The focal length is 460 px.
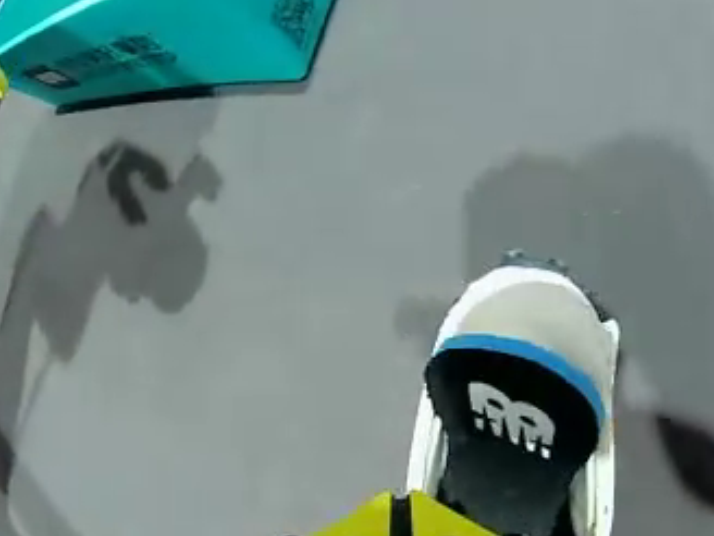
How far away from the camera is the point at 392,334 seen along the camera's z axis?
265 millimetres

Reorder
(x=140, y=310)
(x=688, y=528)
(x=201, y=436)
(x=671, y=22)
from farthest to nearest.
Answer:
(x=140, y=310), (x=201, y=436), (x=671, y=22), (x=688, y=528)

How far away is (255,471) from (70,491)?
0.265 m

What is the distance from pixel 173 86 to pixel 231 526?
35.5 cm

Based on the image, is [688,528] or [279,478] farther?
[279,478]

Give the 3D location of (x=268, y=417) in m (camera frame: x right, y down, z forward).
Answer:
(-0.060, 0.097, 0.291)

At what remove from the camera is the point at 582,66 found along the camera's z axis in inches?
9.45

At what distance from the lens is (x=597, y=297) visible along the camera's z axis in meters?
0.223

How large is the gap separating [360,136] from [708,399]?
0.861 ft

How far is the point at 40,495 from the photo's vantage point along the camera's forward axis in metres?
0.403

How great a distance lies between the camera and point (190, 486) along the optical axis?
0.311 m

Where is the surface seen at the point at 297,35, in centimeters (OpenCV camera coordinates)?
(-4.3, -15.8, 28.5)

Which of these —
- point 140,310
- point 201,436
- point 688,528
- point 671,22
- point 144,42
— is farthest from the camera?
point 140,310

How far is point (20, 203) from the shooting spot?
0.469 m

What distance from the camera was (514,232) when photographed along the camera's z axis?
24.6 cm

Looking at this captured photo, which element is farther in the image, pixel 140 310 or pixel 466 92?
pixel 140 310

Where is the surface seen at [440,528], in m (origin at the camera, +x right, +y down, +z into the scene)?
(0.016, 0.052, 0.081)

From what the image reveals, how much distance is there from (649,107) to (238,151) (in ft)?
0.908

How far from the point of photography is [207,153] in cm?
34.0

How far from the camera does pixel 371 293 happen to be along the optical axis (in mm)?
274

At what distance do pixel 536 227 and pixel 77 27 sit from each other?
13.04 inches

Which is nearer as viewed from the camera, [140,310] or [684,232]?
[684,232]

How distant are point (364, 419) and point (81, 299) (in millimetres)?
302
